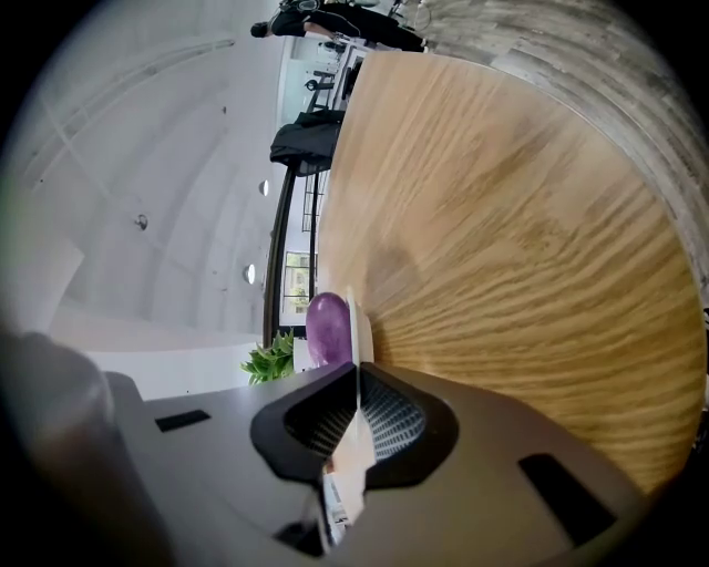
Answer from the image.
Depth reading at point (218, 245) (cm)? 366.6 centimetres
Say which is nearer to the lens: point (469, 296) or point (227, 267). point (469, 296)
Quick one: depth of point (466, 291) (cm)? 6.7 centimetres
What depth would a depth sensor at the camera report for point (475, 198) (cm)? 6.0 centimetres
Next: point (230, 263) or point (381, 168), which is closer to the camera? point (381, 168)
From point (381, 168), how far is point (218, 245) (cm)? 520.1 centimetres
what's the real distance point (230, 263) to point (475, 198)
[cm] 570.9 centimetres
